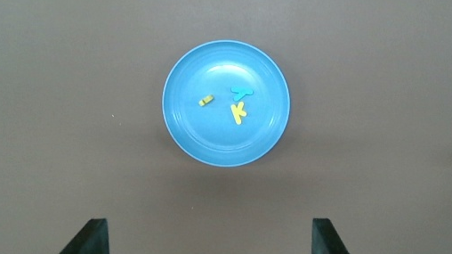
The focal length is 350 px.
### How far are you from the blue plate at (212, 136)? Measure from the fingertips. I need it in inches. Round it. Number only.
15

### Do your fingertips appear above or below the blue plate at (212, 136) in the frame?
below

